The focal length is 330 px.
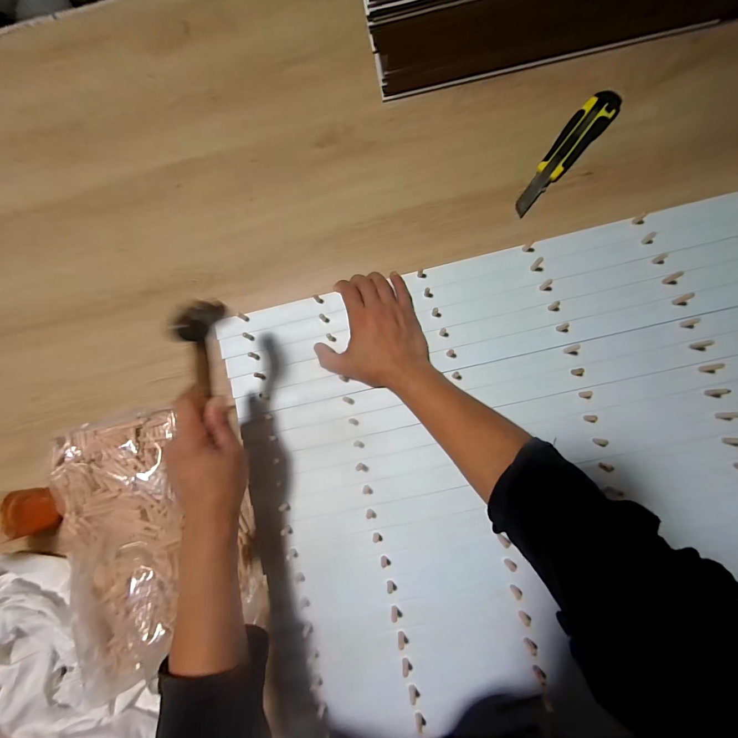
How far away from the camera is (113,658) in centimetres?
40.0

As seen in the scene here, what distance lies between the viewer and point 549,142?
1.446ft

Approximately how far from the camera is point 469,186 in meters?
0.453

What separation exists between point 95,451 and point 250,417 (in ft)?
0.796

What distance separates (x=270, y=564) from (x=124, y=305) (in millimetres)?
418

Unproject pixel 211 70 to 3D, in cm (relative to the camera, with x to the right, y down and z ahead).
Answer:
(-24.7, -46.9, 51.9)

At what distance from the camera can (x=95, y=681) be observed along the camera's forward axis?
0.384m

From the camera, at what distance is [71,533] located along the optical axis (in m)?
0.436

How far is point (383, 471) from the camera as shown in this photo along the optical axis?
0.375 meters

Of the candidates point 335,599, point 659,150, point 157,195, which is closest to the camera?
point 335,599

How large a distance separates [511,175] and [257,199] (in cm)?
35.8

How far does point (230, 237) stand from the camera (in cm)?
48.1

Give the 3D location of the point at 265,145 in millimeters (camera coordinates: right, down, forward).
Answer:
(-155, -334, 494)

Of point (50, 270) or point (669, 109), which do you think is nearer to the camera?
point (669, 109)

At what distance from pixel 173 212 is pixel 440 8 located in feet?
1.427

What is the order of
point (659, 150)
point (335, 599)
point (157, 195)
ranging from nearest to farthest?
point (335, 599) < point (659, 150) < point (157, 195)

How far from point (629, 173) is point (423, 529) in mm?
519

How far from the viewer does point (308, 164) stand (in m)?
0.483

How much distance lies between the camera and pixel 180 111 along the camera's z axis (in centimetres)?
51.4

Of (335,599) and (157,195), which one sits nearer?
(335,599)

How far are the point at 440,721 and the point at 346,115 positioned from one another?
75.0cm

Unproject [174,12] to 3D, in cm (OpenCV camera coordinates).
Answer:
(-31.5, -57.8, 53.5)
